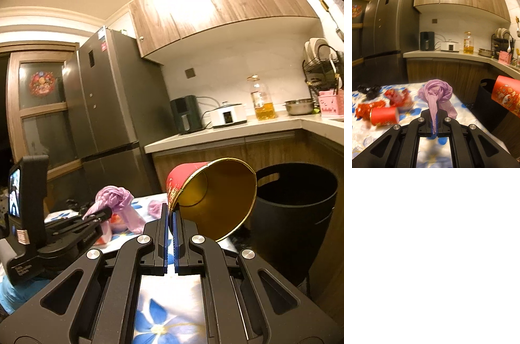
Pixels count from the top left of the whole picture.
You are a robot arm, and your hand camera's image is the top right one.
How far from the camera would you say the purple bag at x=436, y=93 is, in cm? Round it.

Close to 11cm.

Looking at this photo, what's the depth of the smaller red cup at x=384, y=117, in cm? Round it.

Approximately 18cm.

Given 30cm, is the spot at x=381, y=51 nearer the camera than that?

No

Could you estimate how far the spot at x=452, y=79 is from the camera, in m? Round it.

Close to 0.90m.

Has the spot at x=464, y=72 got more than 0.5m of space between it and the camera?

Yes

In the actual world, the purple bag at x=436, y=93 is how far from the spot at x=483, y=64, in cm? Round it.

About 87cm, straight-line.

